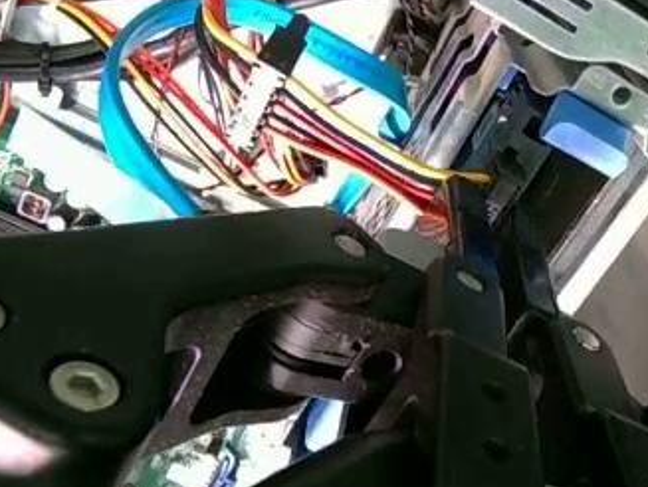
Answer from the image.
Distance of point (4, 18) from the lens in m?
0.247m.
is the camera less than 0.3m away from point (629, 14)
Yes.
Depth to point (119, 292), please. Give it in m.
0.084m.
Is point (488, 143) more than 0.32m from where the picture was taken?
No.
